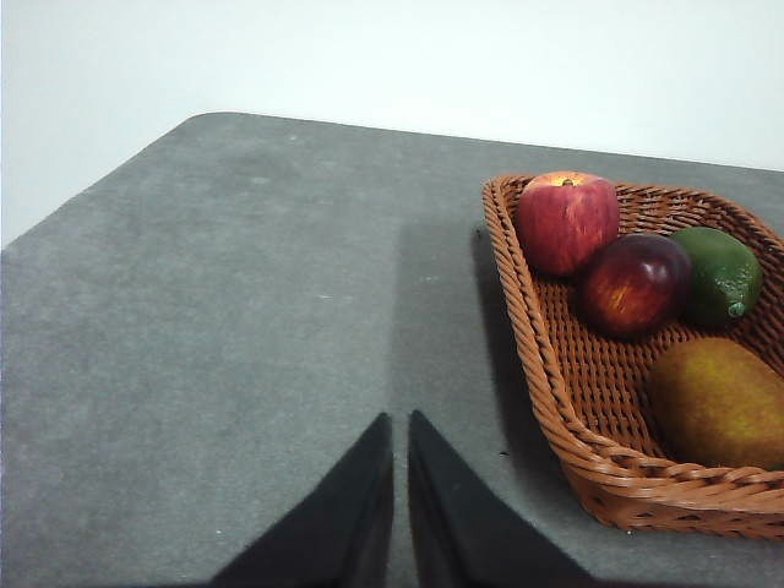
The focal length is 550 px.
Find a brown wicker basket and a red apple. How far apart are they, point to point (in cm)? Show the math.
Brown wicker basket: at (586, 376), depth ~ 31.6 cm
Red apple: at (567, 217), depth ~ 36.2 cm
Difference in the image plane ~ 9.7 cm
Depth difference = 36.2 - 31.6 = 4.6 cm
Straight-line distance = sqrt(difference in the image plane**2 + depth difference**2) = sqrt(9.7**2 + 4.6**2) = 10.7 cm
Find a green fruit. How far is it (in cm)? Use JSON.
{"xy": [725, 268], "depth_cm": 33.9}
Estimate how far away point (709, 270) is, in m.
0.342
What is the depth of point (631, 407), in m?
0.299
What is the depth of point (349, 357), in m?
0.328
